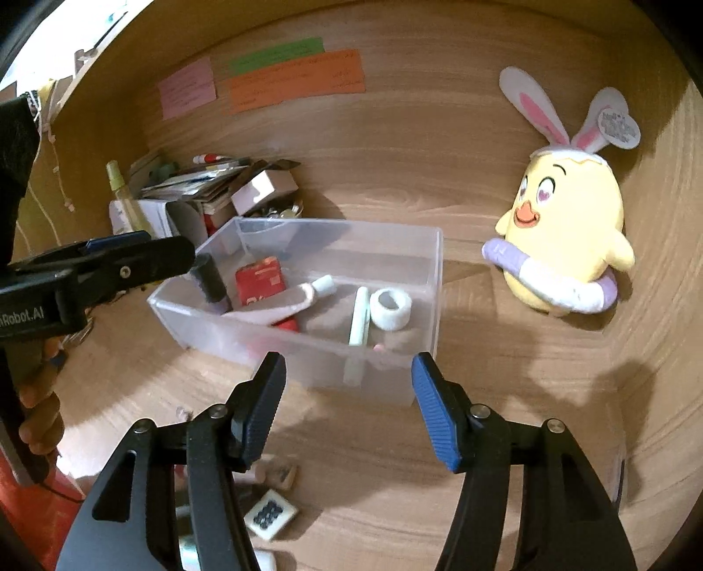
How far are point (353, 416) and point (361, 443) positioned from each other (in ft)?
0.080

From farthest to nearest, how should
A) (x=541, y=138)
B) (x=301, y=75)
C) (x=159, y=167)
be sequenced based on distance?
1. (x=159, y=167)
2. (x=301, y=75)
3. (x=541, y=138)

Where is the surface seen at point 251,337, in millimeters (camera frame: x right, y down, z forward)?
(-71, 35, 193)

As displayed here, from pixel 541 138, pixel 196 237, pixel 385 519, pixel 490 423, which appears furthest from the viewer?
pixel 196 237

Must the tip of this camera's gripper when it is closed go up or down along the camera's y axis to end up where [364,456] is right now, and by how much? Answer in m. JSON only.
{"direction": "down", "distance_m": 0.085}

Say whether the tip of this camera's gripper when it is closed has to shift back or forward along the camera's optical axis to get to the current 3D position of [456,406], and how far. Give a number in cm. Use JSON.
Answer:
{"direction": "back", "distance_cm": 5.1}

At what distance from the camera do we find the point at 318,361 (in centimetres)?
18.6

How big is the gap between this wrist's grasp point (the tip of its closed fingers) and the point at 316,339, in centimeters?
4.6

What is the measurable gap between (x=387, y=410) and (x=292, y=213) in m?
0.280

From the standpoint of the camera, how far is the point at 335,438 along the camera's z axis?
187 mm

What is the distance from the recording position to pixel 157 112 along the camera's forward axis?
347mm

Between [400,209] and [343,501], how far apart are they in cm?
35.6

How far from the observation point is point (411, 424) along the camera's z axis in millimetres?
189

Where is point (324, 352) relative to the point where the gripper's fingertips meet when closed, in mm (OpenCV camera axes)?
(-16, 4, 45)

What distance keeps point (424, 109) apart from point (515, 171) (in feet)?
0.464

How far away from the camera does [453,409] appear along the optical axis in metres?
0.076

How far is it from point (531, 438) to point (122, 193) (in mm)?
480

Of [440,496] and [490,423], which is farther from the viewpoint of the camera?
[440,496]

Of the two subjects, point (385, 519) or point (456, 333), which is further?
point (456, 333)

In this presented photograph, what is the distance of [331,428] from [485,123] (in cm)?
36.8

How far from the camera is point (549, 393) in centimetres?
18.0

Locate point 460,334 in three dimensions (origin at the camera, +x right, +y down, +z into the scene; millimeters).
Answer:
(113, 42, 249)

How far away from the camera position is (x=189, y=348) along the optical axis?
0.880 ft

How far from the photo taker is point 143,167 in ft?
1.172

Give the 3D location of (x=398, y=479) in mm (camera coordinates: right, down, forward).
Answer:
(37, 134, 156)

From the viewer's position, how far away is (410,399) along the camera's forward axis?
0.192 metres
